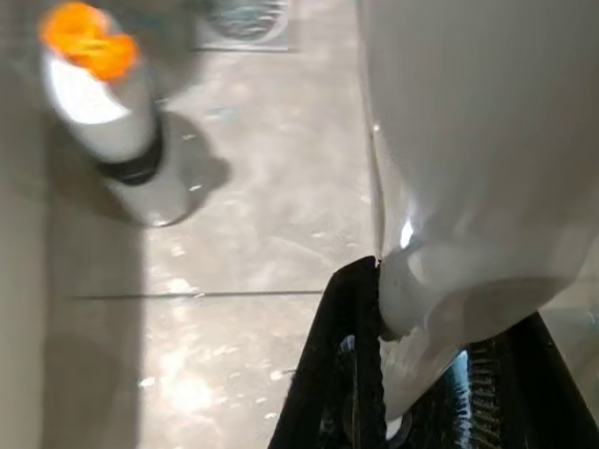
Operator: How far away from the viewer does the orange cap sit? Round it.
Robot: 37 centimetres
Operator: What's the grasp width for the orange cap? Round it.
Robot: 3 centimetres
